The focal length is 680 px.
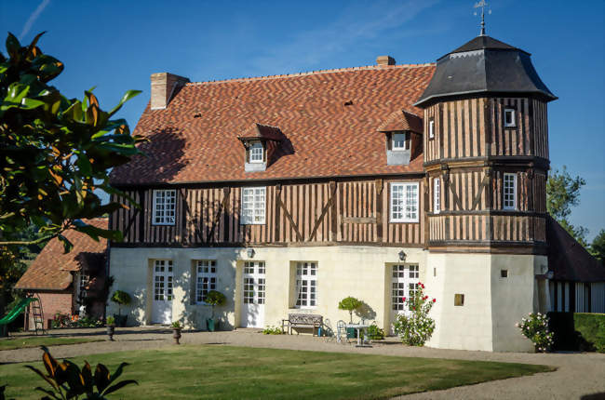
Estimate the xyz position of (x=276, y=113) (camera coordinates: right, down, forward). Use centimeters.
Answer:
(-92, -312, 2436)

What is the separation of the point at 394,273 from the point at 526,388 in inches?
339

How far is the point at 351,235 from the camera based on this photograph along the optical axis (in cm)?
2103

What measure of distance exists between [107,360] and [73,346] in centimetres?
355

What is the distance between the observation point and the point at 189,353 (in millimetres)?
16844

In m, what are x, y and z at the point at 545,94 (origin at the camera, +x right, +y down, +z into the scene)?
(6.63, -2.88, 18.53)

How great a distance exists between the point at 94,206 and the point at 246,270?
63.5 ft

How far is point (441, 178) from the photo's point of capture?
1880cm

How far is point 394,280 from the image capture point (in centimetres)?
2075

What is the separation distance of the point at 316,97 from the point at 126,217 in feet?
26.5

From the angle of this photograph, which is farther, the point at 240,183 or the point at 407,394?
the point at 240,183

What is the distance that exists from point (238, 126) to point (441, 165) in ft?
28.4

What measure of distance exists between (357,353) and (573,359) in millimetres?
5234

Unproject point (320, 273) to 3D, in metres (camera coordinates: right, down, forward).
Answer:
(0.57, 2.29, 21.31)

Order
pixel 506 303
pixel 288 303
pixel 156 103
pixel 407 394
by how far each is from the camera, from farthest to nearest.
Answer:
pixel 156 103
pixel 288 303
pixel 506 303
pixel 407 394

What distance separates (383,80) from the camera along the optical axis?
77.2 ft

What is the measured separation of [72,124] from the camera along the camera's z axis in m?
3.61

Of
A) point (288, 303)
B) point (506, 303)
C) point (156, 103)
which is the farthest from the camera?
point (156, 103)

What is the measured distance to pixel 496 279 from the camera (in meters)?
17.9

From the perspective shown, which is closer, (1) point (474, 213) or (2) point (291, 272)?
(1) point (474, 213)

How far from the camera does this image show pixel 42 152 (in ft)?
12.0

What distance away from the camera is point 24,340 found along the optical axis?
19.9 meters

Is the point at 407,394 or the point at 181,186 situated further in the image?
the point at 181,186
